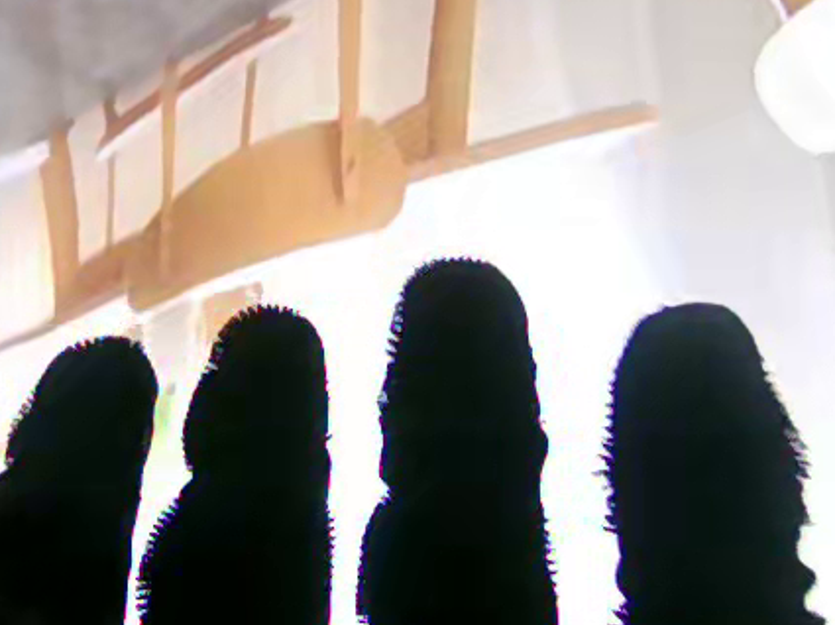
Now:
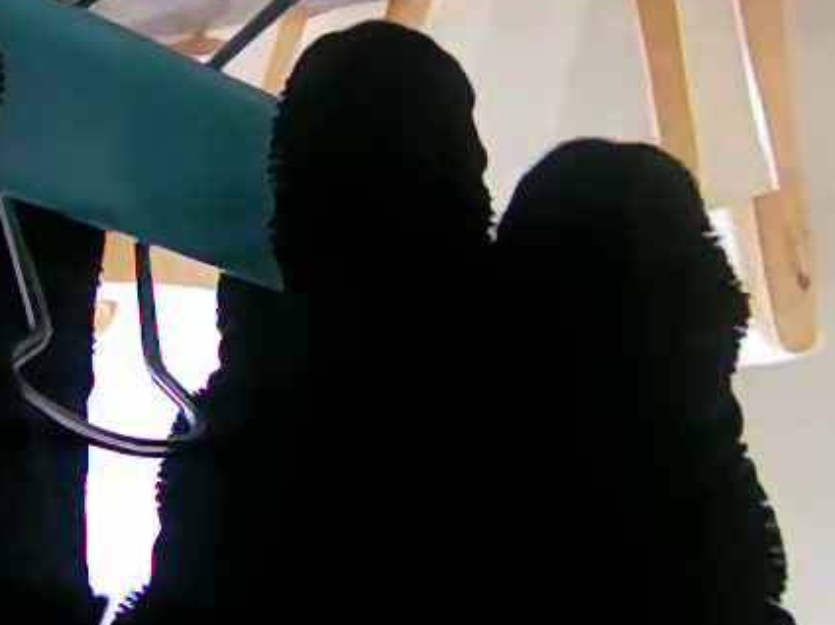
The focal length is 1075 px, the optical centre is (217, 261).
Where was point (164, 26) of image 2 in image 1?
[226, 20]
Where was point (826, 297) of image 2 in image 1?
out of view
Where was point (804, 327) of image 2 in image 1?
out of view
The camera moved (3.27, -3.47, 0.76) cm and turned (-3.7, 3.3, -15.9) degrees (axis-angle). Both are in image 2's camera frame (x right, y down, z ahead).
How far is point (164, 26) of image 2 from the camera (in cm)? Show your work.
Same point in image 1: (226, 20)
Lens distortion: small
With the camera's turn undone = (226, 20) rotated by (3.7, -3.3, 15.9) degrees = (241, -50)
Parallax in x = 241 − 164 = 77 px
Pixels from centre = 241 − 217 = 24 px
Depth = (focal length × move right − pixels from centre × move ahead) ÷ parallax = (1075 × 3.27 − 24 × 0.76) ÷ 77 = (3515.25 − 18.24) ÷ 77 = 3497.01 ÷ 77 = 45.4 cm
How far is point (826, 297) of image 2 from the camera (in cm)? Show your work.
Same point in image 1: out of view, so can't triangulate
Depth by eye ≈ 28.3 cm
